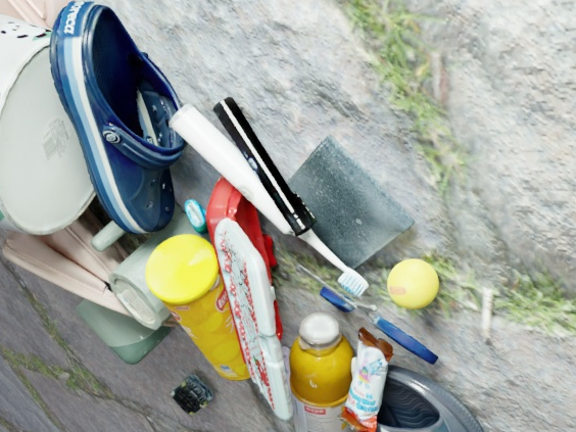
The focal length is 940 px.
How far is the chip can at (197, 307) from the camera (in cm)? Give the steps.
Edge pixels: (181, 233), (223, 377)
True size parallel to the image plane ≈ 15.4 cm
Size in the image = √((223 − 181)² + (377 − 233)²) = 150 px
Distance from the camera = focal length × true size / size in the image = 940 × 15.4 / 150 = 96.5 cm
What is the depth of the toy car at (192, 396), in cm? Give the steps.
Edge pixels: (179, 407), (205, 382)
True size parallel to the image plane ≈ 5.0 cm
Size in the image = √((205 − 179)² + (407 − 382)²) = 36 px
Distance from the camera = focal length × true size / size in the image = 940 × 5.0 / 36 = 130.6 cm
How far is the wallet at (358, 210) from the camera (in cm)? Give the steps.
Edge pixels: (302, 164), (385, 246)
True size parallel to the image plane ≈ 9.6 cm
Size in the image = √((385 − 302)² + (246 − 164)²) = 117 px
Distance from the camera = focal length × true size / size in the image = 940 × 9.6 / 117 = 77.1 cm
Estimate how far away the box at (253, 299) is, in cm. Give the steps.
Edge pixels: (224, 179), (290, 418)
True size parallel to the image plane ≈ 22.9 cm
Size in the image = √((290 − 224)² + (418 − 179)²) = 248 px
Distance from the camera = focal length × true size / size in the image = 940 × 22.9 / 248 = 86.8 cm
